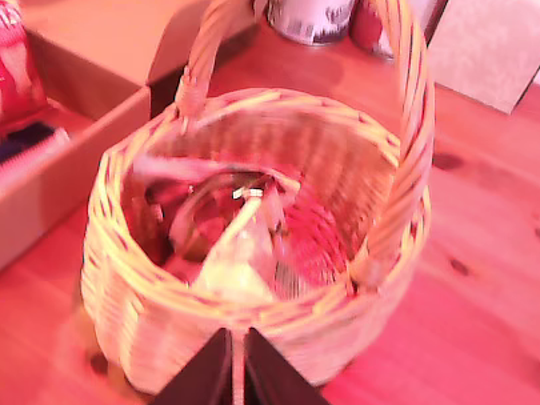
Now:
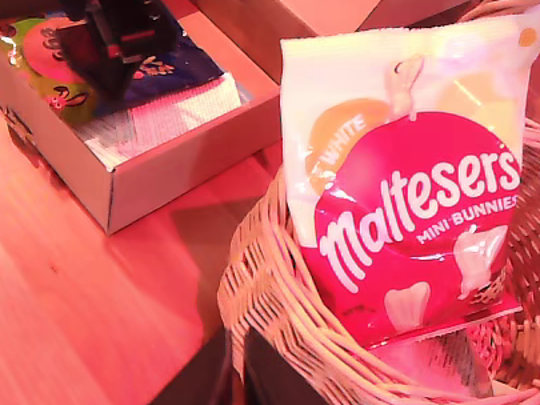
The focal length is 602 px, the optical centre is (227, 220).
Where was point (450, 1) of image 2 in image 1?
[233, 27]
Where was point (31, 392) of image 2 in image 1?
out of view
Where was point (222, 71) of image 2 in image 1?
[53, 127]
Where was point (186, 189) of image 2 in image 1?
[41, 232]
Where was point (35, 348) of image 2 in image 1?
out of view
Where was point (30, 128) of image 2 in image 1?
out of view
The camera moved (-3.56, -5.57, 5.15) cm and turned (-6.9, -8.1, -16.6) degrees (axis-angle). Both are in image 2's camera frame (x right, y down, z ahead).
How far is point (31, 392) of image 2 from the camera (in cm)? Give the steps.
In image 1: out of view, so can't triangulate
Depth ~ 33.1 cm
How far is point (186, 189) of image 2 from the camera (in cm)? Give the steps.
In image 1: (41, 232)
Lens distortion: small
Corrected for the turn = (41, 232) rotated by (6.9, 8.1, 16.6) degrees = (143, 120)
Disparity in y = 120 - 189 = -69 px
Pixels from centre = 120 - 220 = -100 px
Depth = (focal length * move down - pixels from centre * move ahead) / disparity = (602 * (-5.57) - (-100) * 5.15) / (-69) = (-3353.14 - (-515)) / (-69) = -2838.14 / (-69) = 41.1 cm
